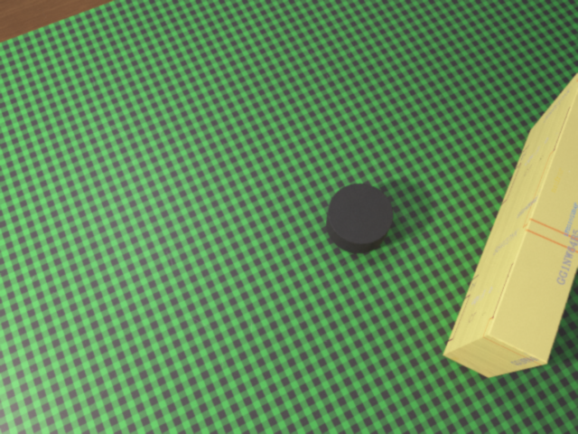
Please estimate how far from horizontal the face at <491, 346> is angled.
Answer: 90°.
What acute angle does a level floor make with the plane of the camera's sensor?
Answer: 21°.
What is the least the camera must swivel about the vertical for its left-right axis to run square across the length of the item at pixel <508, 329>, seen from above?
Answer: 27°.
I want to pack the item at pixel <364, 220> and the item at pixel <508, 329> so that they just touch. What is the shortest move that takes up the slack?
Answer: 78 mm.
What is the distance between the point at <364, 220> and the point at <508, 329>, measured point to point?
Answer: 144 mm.
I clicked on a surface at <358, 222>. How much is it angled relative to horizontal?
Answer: 0°.
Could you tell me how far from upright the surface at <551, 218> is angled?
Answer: 90°.
